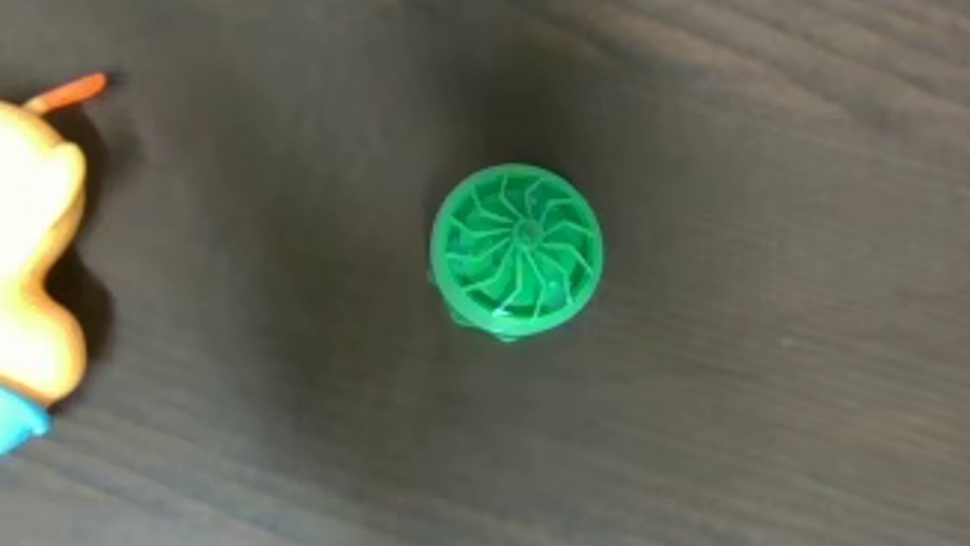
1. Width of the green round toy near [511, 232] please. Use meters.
0.051 metres.
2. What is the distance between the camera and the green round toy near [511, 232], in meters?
0.284 metres.
